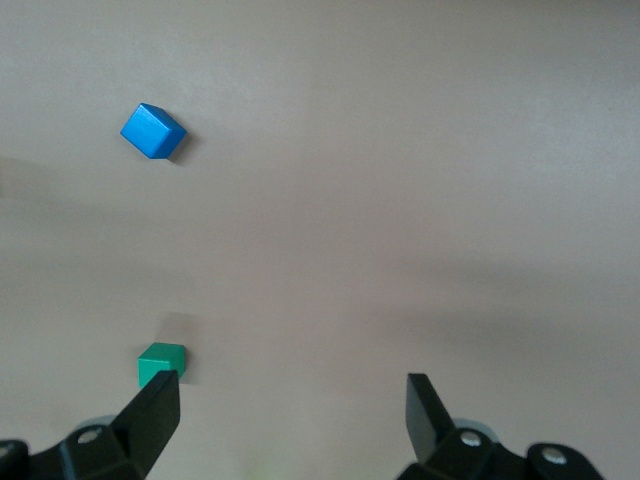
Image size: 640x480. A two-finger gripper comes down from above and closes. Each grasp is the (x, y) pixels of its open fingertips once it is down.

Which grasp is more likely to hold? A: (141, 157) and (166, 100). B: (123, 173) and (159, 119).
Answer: A

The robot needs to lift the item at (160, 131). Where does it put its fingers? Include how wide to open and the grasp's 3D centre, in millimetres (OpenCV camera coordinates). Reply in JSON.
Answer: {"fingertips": [[143, 158], [173, 106]], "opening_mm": 82, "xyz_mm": [-217, -143, 508]}

